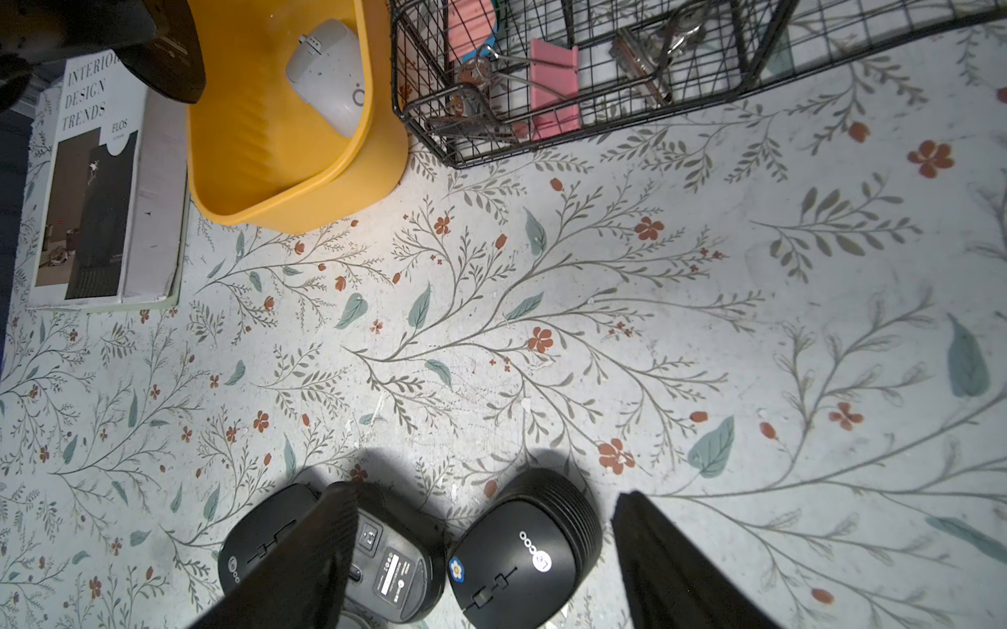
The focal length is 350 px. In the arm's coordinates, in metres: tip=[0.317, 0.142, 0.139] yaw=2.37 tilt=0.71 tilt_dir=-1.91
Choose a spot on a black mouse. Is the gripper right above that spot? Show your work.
Black mouse: pixel (526, 553)
Spot straight below the gripper: (563, 432)
Error right in the image ≈ -0.017 m
Error up in the image ≈ -0.056 m
Image right, in the arm's axes = (cos(yaw), sin(yaw)) = (cos(2.37), sin(2.37)) = (-0.717, 0.697)
Image up, in the arm's axes = (-sin(yaw), cos(yaw)) = (-0.697, -0.717)
Move = error right * image right + error up * image up = -0.017 * (-0.717, 0.697) + (-0.056) * (-0.697, -0.717) = (0.051, 0.028) m
Goal = tip + move = (0.317, 0.142) + (0.051, 0.028) = (0.368, 0.170) m
Length of the move = sqrt(0.051^2 + 0.028^2) = 0.058 m
Lined up (within 0.02 m)? 0.058 >= 0.02, so no
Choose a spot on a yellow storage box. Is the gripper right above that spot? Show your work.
Yellow storage box: pixel (278, 173)
Spot straight below the gripper: (563, 432)
Error right in the image ≈ -0.244 m
Error up in the image ≈ 0.196 m
Image right, in the arm's axes = (cos(yaw), sin(yaw)) = (cos(2.37), sin(2.37)) = (-0.717, 0.697)
Image up, in the arm's axes = (-sin(yaw), cos(yaw)) = (-0.697, -0.717)
Move = error right * image right + error up * image up = -0.244 * (-0.717, 0.697) + 0.196 * (-0.697, -0.717) = (0.038, -0.311) m
Goal = tip + move = (0.317, 0.142) + (0.038, -0.311) = (0.355, -0.169) m
Length of the move = sqrt(0.038^2 + (-0.311)^2) = 0.313 m
Lined up (within 0.02 m)? 0.313 >= 0.02, so no
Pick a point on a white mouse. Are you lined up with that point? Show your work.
White mouse: pixel (323, 66)
Spot straight below the gripper: (563, 432)
Error right in the image ≈ -0.161 m
Error up in the image ≈ 0.242 m
Image right, in the arm's axes = (cos(yaw), sin(yaw)) = (cos(2.37), sin(2.37)) = (-0.717, 0.697)
Image up, in the arm's axes = (-sin(yaw), cos(yaw)) = (-0.697, -0.717)
Move = error right * image right + error up * image up = -0.161 * (-0.717, 0.697) + 0.242 * (-0.697, -0.717) = (-0.053, -0.286) m
Goal = tip + move = (0.317, 0.142) + (-0.053, -0.286) = (0.264, -0.144) m
Length of the move = sqrt((-0.053)^2 + (-0.286)^2) = 0.291 m
Lined up (within 0.02 m)? 0.291 >= 0.02, so no
